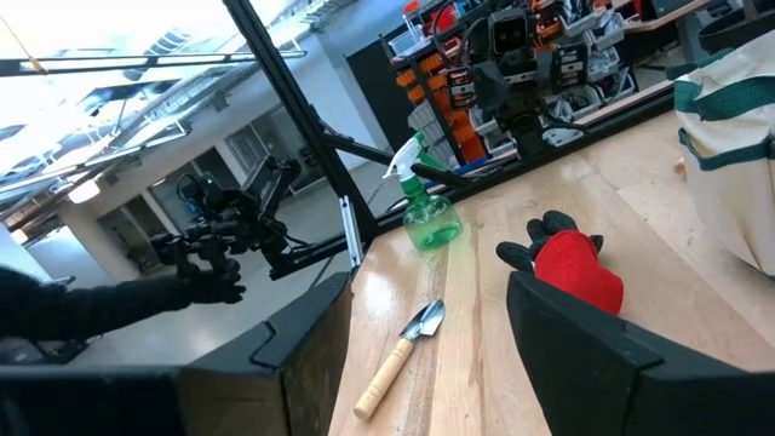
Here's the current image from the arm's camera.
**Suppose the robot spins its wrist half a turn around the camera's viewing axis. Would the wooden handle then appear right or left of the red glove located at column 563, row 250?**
right

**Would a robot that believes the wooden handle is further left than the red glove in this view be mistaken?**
no

